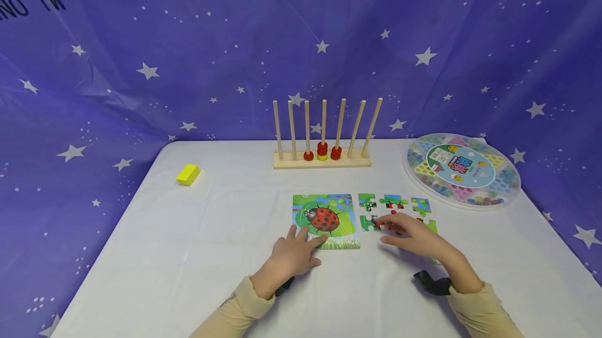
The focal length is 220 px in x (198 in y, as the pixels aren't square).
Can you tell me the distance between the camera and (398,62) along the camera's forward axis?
0.521 m

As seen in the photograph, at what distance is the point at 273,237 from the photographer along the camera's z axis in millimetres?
482

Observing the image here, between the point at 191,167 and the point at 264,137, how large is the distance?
0.782 feet

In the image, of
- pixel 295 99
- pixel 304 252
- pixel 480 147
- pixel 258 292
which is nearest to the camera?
pixel 258 292

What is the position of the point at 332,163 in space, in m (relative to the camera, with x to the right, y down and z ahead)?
(0.084, -0.017, 0.620)

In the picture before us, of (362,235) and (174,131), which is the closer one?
(362,235)

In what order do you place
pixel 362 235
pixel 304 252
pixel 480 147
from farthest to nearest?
pixel 480 147 → pixel 362 235 → pixel 304 252

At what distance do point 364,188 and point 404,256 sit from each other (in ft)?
0.630

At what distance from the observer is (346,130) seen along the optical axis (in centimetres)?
68.0

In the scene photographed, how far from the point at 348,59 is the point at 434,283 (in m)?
0.527

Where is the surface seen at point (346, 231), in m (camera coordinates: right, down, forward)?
(0.099, 0.155, 0.496)

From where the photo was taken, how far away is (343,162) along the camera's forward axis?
24.57 inches

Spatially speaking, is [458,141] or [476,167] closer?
[476,167]

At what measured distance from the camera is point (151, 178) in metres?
0.607

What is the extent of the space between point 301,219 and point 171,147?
489 millimetres

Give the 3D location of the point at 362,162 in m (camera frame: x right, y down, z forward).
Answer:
(0.170, -0.022, 0.621)

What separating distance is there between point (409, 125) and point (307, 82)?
347 millimetres

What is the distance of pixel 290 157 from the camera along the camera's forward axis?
63.2 centimetres

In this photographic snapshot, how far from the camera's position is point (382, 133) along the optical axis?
0.696 meters

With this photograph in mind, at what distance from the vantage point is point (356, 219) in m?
0.516

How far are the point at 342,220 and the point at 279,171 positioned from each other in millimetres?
224

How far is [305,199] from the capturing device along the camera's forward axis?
1.799 feet

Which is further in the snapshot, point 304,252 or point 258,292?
point 304,252
